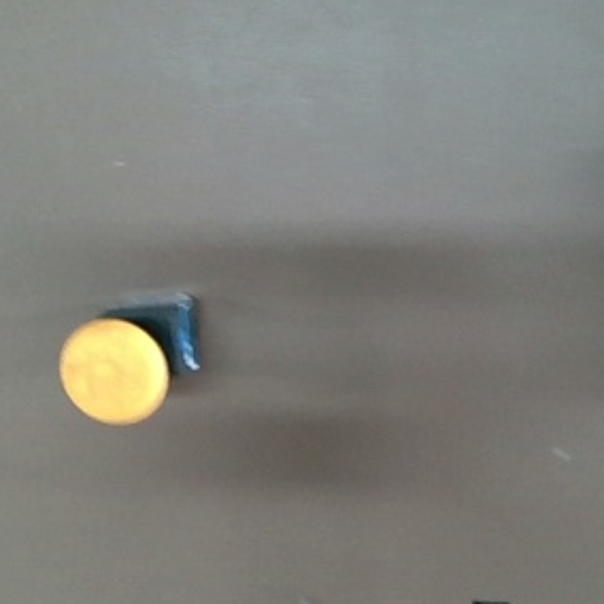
- Ignore everything else; how wide is the yellow button at column 111, row 364 (centimeters)? Just the number.
= 4.0
